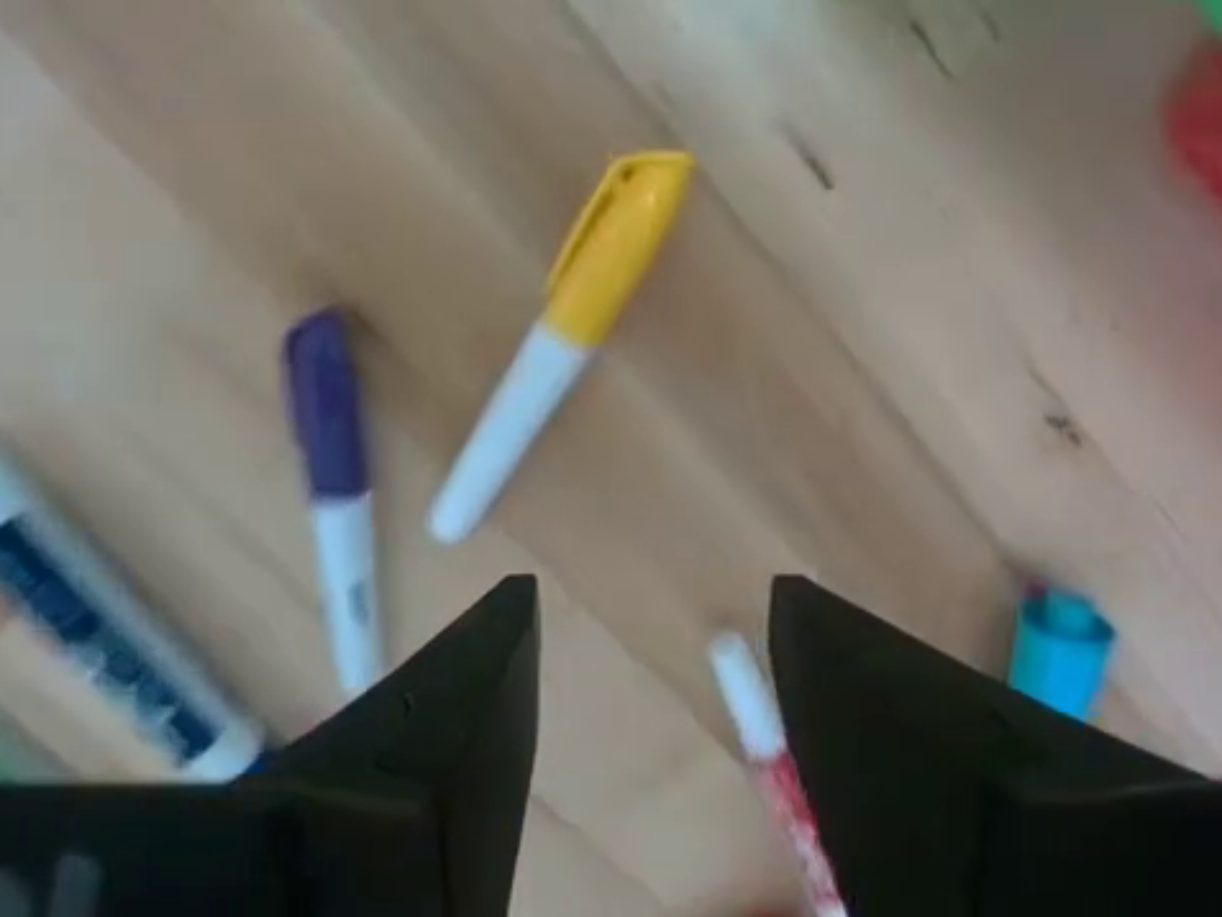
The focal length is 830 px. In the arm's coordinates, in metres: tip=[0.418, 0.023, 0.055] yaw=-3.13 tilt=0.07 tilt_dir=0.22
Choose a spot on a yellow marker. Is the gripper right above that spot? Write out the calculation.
Yellow marker: at (564, 336)
Where the gripper would land: (646, 433)
Gap right in the image ≈ -0.016 m
Gap up in the image ≈ 0.022 m
Image right, in the arm's axes = (cos(yaw), sin(yaw)) = (cos(-3.13), sin(-3.13)) = (-1.000, -0.012)
Image up, in the arm's axes = (-sin(yaw), cos(yaw)) = (0.012, -1.000)
Move = gap right * image right + gap up * image up = -0.016 * (-1.000, -0.012) + 0.022 * (0.012, -1.000) = (0.016, -0.022) m
New position = tip + move = (0.418, 0.023) + (0.016, -0.022) = (0.434, 0.001) m
Distance to move = sqrt(0.016^2 + (-0.022)^2) = 0.027 m
Lined up (within 0.02 m)? 0.027 >= 0.02, so no
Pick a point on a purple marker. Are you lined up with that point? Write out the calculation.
Purple marker: at (334, 467)
Where the gripper would land: (646, 433)
Gap right in the image ≈ -0.062 m
Gap up in the image ≈ -0.004 m
Image right, in the arm's axes = (cos(yaw), sin(yaw)) = (cos(-3.13), sin(-3.13)) = (-1.000, -0.012)
Image up, in the arm's axes = (-sin(yaw), cos(yaw)) = (0.012, -1.000)
Move = gap right * image right + gap up * image up = -0.062 * (-1.000, -0.012) + (-0.004) * (0.012, -1.000) = (0.062, 0.005) m
New position = tip + move = (0.418, 0.023) + (0.062, 0.005) = (0.480, 0.028) m
Distance to move = sqrt(0.062^2 + 0.005^2) = 0.062 m
Lined up (within 0.02 m)? 0.062 >= 0.02, so no
